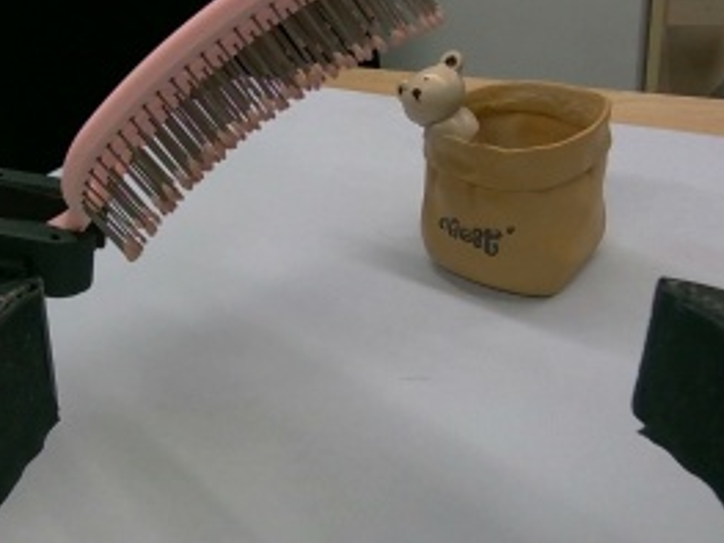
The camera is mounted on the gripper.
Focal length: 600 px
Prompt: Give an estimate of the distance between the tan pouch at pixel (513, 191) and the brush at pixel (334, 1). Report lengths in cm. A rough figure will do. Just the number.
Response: 13

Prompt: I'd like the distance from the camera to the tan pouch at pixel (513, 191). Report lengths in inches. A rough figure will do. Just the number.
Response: 10

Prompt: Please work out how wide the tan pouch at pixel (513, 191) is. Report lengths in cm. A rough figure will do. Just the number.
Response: 7

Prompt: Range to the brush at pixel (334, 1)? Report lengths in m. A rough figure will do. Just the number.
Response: 0.15

